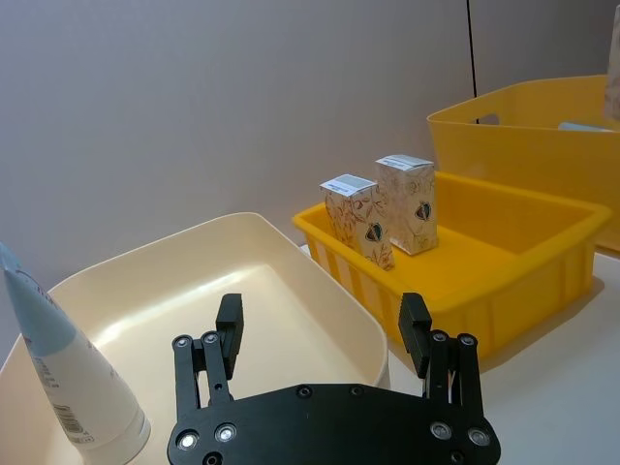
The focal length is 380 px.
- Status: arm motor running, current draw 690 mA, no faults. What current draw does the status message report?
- 690 mA
- What depth does the camera see the spot at <258, 336> at, in mm?
- approximately 370 mm
- Of the two, the spot at <233, 235> and the cream bin seen at <320, 299>, which is closest to the camera?
- the cream bin seen at <320, 299>
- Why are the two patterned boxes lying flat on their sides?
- They aren't lying flat; both patterned boxes are standing upright.
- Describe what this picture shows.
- A black gripper is in front of a cream bin with a tube in it and yellow containers, one holding two small patterned cartons, on a white surface.
- What distance is the spot at <121, 401> from the camera at, in mm?
- approximately 268 mm
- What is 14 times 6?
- 84
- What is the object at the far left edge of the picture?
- A pale blue and white tube
